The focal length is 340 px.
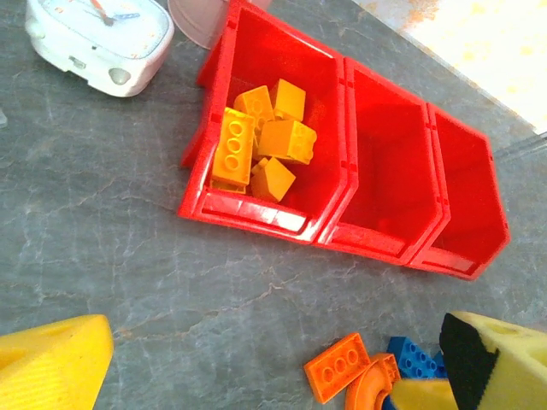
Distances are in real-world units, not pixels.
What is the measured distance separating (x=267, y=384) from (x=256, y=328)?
45 mm

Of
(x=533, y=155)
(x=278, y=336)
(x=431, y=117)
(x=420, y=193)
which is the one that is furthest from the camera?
(x=533, y=155)

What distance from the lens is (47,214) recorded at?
0.230 meters

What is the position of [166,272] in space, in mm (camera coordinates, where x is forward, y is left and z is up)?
(258, 79, -52)

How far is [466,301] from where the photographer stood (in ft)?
1.413

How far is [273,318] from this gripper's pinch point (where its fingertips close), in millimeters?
207

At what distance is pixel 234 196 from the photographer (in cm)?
25.7

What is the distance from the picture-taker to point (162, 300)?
0.251 m

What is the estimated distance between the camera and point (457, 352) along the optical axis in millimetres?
86

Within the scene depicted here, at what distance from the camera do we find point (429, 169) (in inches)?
13.44

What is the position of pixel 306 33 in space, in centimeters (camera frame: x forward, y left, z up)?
(43.6, -4.8, 22.5)

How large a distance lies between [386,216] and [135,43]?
11.70 inches

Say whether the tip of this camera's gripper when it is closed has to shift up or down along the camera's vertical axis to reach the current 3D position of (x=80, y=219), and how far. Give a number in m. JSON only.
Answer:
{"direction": "up", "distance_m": 0.025}

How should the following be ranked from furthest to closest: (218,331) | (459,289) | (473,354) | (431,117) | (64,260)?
(459,289) > (431,117) > (218,331) > (64,260) > (473,354)

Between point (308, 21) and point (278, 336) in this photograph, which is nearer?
point (278, 336)

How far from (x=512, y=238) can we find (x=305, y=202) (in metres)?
0.438

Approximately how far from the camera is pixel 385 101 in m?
0.366

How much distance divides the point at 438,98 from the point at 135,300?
0.558 m

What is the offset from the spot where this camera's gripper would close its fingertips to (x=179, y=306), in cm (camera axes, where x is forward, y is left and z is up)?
(16.1, 7.0, -4.2)

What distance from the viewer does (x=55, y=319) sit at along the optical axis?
0.215m

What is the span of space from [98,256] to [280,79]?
234 millimetres

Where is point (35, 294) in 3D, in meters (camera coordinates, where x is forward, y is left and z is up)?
(0.213, 0.150, -0.057)

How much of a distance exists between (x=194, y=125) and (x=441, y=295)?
35.1cm

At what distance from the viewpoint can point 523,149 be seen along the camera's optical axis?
678mm

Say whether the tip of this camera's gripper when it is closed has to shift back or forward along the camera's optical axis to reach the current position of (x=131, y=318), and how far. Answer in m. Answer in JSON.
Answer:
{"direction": "forward", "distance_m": 0.143}

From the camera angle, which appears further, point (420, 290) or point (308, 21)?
point (308, 21)

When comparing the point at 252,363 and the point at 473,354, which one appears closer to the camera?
the point at 473,354
